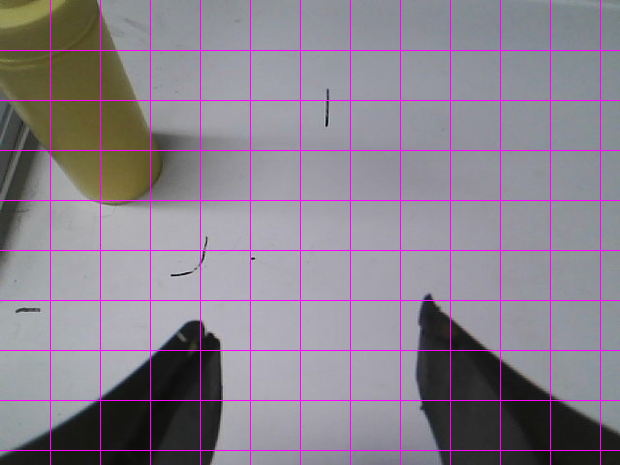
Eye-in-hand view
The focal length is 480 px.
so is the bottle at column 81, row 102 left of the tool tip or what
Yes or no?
Yes.

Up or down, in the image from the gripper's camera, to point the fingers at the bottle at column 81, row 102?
Up.

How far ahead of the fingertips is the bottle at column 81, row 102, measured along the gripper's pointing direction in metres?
0.158 meters.

